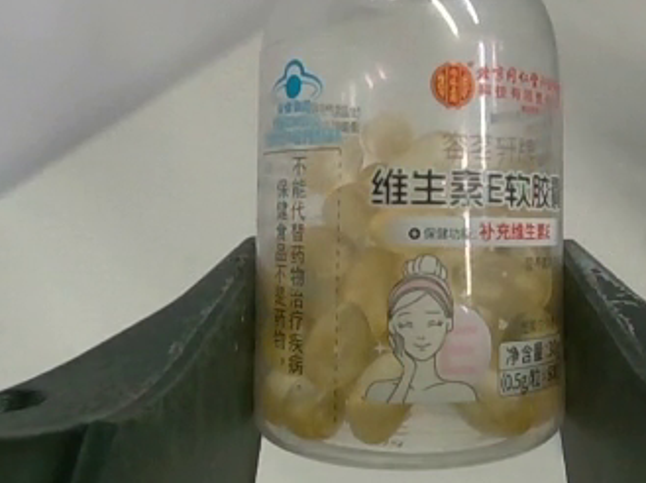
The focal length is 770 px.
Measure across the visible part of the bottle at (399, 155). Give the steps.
Physical span ≈ 4.7 cm
Edges: (260, 155), (560, 155)
Span in the image = 560 - 260 = 300 px
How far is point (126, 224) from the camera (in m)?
0.616
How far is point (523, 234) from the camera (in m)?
0.112
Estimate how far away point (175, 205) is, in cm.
62.3
